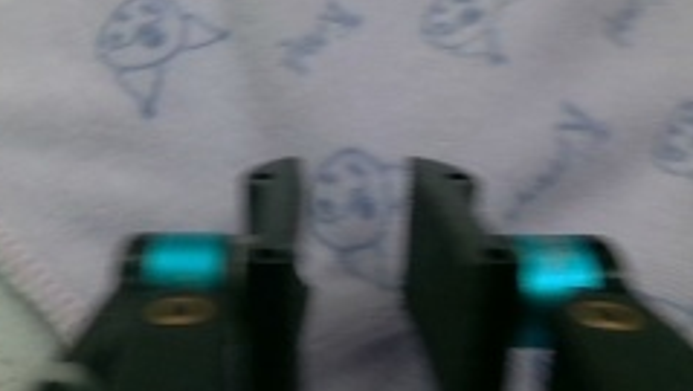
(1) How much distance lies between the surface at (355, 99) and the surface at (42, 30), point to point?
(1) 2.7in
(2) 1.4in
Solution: (1) 2.7in
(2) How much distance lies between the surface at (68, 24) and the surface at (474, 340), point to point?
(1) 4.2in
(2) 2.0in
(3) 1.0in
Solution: (1) 4.2in
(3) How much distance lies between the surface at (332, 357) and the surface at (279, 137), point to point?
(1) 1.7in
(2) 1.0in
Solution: (1) 1.7in
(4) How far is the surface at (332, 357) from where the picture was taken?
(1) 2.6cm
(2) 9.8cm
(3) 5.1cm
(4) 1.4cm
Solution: (2) 9.8cm
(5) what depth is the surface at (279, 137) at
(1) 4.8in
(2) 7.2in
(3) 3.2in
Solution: (1) 4.8in
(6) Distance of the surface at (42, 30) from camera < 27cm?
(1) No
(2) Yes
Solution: (2) Yes
